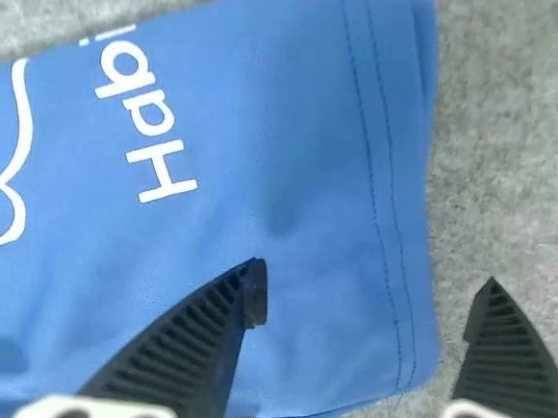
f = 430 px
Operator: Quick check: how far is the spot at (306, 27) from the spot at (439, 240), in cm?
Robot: 8.5cm
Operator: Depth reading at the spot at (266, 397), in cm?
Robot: 15.8cm
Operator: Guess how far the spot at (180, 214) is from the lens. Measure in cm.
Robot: 13.8cm
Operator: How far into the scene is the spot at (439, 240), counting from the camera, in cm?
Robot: 15.1cm
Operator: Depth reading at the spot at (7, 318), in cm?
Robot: 16.1cm
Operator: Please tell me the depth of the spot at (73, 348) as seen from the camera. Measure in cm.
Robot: 15.6cm
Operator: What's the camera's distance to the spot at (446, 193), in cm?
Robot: 14.5cm
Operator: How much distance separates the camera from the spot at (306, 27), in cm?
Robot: 11.6cm
